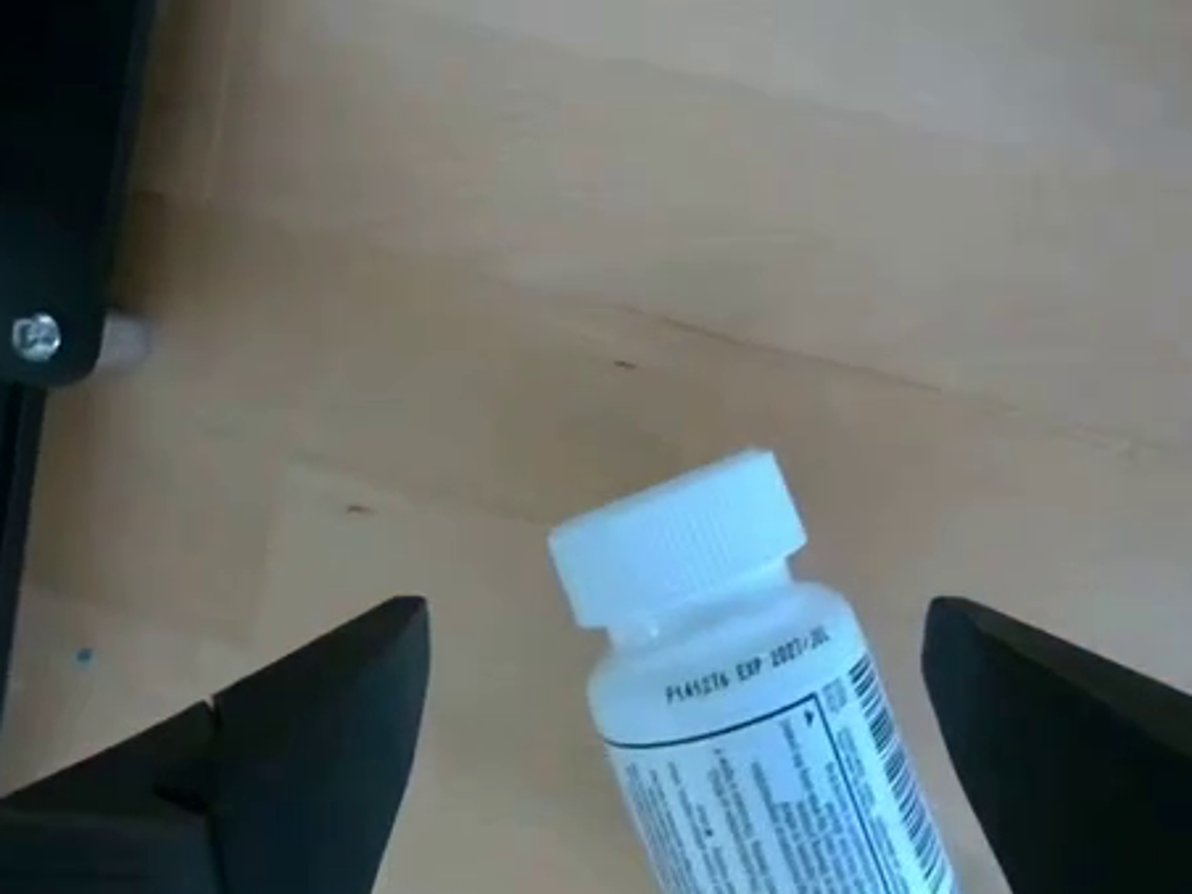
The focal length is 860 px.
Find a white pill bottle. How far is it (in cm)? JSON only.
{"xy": [766, 718], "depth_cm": 12.2}
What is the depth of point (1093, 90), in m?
0.155
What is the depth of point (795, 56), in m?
0.159
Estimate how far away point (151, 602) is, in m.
0.182
